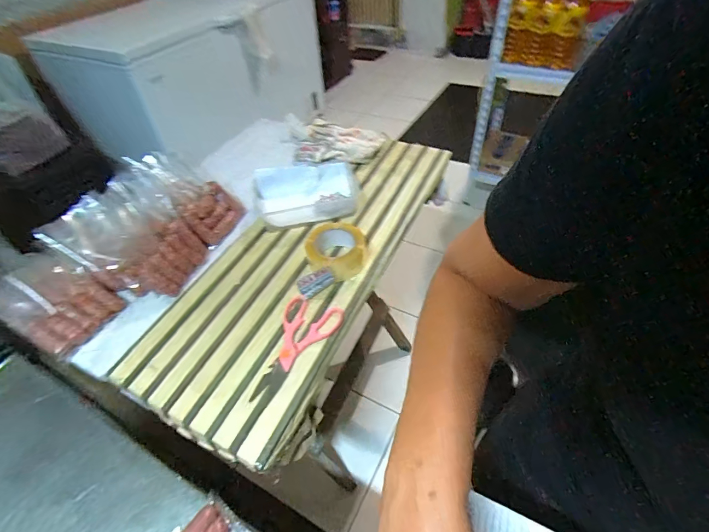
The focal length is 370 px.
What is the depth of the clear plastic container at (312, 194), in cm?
85.2
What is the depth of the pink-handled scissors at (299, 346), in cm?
61.4
